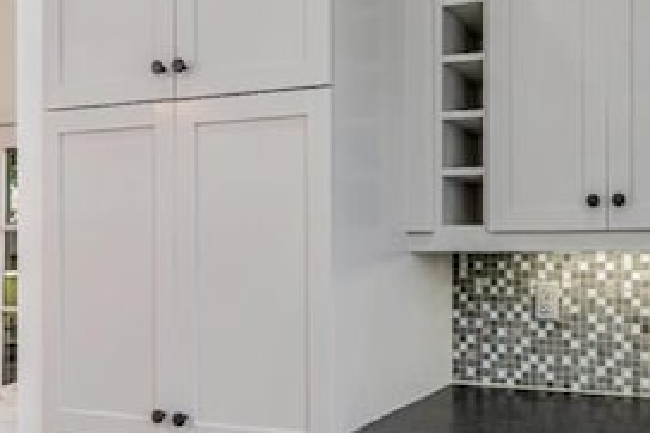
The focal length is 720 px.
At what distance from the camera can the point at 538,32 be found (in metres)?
1.85

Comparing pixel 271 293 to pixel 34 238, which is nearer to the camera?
pixel 271 293

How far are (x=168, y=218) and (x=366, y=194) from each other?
49cm

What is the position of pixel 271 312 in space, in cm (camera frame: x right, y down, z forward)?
(-12, 23, 178)

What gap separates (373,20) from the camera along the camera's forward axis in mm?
1918

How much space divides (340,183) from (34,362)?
3.40ft

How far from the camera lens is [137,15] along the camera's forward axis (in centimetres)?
205

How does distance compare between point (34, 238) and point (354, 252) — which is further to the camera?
point (34, 238)

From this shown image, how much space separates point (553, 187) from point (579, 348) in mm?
563

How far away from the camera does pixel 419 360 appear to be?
6.86 feet

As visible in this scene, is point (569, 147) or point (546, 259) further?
point (546, 259)

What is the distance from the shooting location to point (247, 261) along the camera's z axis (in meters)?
1.82

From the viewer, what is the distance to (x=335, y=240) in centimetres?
172

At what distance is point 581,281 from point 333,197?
86cm

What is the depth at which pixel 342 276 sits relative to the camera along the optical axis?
5.70 feet

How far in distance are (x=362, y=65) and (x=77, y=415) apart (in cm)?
118

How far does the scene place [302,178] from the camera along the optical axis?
5.74 ft

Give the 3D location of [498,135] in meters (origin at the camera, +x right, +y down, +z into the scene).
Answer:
(0.47, -0.22, 1.90)

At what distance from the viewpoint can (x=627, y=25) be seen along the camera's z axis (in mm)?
1735

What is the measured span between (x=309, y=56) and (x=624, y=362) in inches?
48.3

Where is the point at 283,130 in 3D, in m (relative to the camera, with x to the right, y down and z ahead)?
(-0.08, -0.20, 1.79)
